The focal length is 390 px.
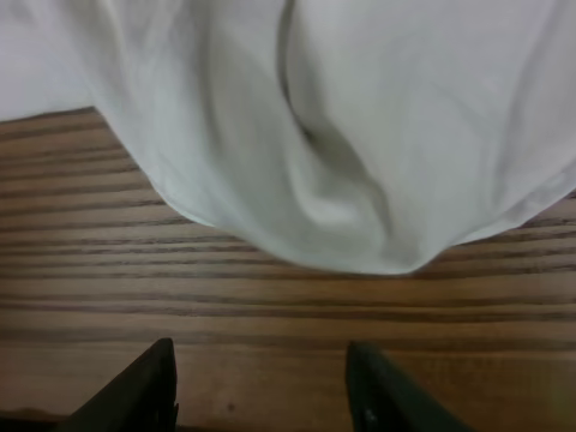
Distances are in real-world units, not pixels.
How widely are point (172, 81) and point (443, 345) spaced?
153mm

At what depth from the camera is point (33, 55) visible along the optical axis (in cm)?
13.1

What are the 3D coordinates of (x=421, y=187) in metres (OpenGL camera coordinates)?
(0.043, 0.009, -0.127)

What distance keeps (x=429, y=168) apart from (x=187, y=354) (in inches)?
6.05

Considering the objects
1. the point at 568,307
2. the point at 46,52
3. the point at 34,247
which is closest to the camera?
the point at 46,52

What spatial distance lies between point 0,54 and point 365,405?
0.530ft

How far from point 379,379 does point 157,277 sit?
5.20 inches

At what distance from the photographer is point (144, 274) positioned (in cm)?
17.9

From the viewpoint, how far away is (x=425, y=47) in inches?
4.35

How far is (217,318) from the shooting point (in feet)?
0.610

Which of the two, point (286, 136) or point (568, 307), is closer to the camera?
point (286, 136)

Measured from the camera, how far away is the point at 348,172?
0.130 metres

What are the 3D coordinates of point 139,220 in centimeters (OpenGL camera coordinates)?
(-6.3, -0.2, -16.3)

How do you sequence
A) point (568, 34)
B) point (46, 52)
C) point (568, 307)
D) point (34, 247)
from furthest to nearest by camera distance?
point (34, 247) → point (568, 307) → point (46, 52) → point (568, 34)

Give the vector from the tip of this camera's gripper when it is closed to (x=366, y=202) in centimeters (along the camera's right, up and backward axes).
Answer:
(3.1, 3.9, -3.7)

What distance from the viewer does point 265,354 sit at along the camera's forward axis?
0.635 feet

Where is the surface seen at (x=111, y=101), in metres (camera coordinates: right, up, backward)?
(-0.059, 0.038, -0.125)

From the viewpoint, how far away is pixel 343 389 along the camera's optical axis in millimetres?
198

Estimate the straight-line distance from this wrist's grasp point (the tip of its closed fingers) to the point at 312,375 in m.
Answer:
0.113

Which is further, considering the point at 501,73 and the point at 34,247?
the point at 34,247

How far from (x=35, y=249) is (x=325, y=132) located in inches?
5.97

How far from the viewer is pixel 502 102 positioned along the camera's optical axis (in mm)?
113

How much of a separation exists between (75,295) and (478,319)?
0.624 ft

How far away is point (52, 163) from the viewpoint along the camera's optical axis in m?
0.156

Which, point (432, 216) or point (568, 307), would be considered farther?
point (568, 307)

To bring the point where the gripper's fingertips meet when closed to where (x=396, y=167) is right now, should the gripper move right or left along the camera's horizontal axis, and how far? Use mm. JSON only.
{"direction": "right", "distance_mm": 39}

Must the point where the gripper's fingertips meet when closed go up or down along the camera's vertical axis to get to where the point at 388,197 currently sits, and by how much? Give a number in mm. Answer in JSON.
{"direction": "up", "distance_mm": 41}
